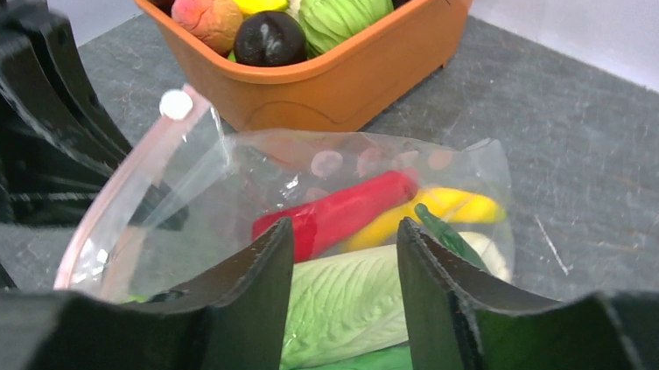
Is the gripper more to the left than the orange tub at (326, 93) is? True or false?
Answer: false
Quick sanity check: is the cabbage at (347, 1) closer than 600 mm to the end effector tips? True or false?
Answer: true
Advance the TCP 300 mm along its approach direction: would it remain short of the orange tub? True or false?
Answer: false
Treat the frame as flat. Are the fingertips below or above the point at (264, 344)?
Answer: above
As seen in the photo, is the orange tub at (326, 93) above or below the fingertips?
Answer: above
